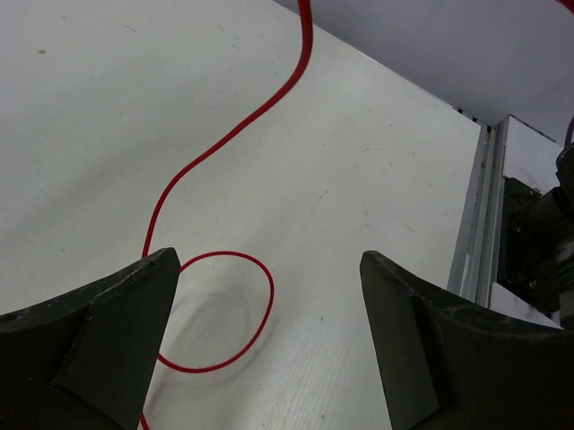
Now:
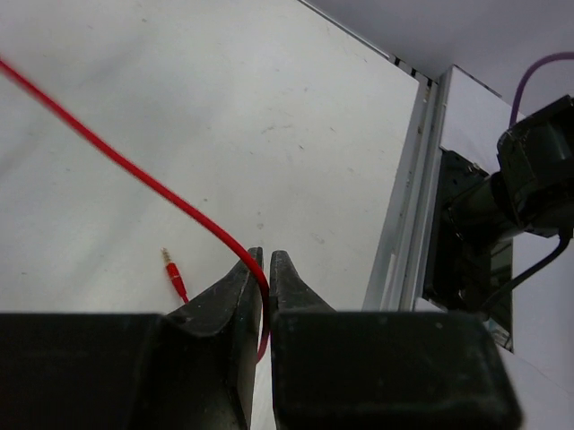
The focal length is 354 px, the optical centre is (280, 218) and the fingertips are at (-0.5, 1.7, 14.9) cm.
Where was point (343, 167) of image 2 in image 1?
[424, 181]
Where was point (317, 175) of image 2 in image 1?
[405, 185]
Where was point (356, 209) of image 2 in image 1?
[436, 213]
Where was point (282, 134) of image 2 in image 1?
[376, 154]
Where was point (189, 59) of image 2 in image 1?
[304, 99]
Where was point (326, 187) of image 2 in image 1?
[411, 194]
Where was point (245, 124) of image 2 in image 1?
[348, 144]
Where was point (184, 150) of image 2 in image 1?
[307, 158]
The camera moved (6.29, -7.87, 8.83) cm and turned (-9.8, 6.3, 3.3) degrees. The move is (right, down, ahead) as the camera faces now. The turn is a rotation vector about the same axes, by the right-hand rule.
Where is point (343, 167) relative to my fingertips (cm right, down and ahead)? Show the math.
In image 1: (424, 181)
Lens distortion: small
Without the rotation = (424, 181) rotated by (9.8, -6.3, -3.3) degrees = (380, 113)
Disparity in y = 113 - 167 = -54 px
Pixels from centre = 113 - 218 = -105 px
Depth = (focal length × move down - pixels from centre × move ahead) / disparity = (354 × (-7.87) - (-105) × 8.83) / (-54) = (-2785.98 - (-927.15)) / (-54) = -1858.83 / (-54) = 34.4 cm
Right of the camera = (x - centre x) × depth / focal length = (343 - 280) × 34.4 / 354 = 6.1 cm
Down from the camera = (y - centre y) × depth / focal length = (167 - 218) × 34.4 / 354 = -5.0 cm
Offset = (right, down, depth) - fingertips = (6.1, -5.0, 34.4) - (-0.5, 1.7, 14.9) = (6.6, -6.7, 19.5) cm
Between the fingers? no
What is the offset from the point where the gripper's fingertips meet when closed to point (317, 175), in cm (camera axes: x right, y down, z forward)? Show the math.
In image 1: (405, 185)
Lens distortion: small
Without the rotation = (405, 185) rotated by (9.8, -6.3, -3.3) degrees = (362, 118)
Disparity in y = 118 - 175 = -57 px
Pixels from centre = 118 - 218 = -100 px
Depth = (focal length × move down - pixels from centre × move ahead) / disparity = (354 × (-7.87) - (-100) × 8.83) / (-57) = (-2785.98 - (-883)) / (-57) = -1902.98 / (-57) = 33.4 cm
Right of the camera = (x - centre x) × depth / focal length = (317 - 280) × 33.4 / 354 = 3.5 cm
Down from the camera = (y - centre y) × depth / focal length = (175 - 218) × 33.4 / 354 = -4.1 cm
Offset = (right, down, depth) - fingertips = (3.5, -4.1, 33.4) - (-0.5, 1.7, 14.9) = (4.0, -5.8, 18.5) cm
Between the fingers? no
